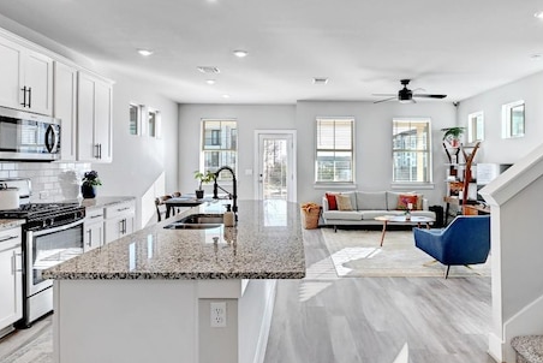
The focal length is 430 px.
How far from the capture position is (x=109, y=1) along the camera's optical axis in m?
3.73

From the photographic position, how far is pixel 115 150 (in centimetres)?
643

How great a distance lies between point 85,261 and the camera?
1847 millimetres

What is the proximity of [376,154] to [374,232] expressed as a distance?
1.87m

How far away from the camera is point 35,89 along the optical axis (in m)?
4.01

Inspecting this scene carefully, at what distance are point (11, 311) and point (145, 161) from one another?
4.61m

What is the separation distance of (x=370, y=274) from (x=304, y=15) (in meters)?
2.90

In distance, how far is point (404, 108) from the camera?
30.3 feet

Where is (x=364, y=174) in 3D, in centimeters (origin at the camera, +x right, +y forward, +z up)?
(203, 922, 14)

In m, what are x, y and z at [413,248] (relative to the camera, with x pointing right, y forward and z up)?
(2.19, 6.47, -1.03)

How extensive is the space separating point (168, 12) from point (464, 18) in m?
2.72

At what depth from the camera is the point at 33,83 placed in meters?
3.97

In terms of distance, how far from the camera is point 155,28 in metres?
4.43

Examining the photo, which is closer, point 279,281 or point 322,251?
point 279,281

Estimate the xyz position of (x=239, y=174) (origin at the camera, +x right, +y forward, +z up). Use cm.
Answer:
(-69, 966, 14)

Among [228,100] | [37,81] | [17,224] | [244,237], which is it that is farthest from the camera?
[228,100]

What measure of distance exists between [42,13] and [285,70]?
3126mm

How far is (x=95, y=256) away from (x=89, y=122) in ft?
11.1

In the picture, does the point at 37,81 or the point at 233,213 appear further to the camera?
the point at 37,81

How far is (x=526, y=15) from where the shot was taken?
12.5 ft

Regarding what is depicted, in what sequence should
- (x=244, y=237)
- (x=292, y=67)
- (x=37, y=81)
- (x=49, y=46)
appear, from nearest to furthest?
(x=244, y=237)
(x=37, y=81)
(x=49, y=46)
(x=292, y=67)

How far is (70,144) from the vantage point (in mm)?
4620

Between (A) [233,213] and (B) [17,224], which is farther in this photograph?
(B) [17,224]
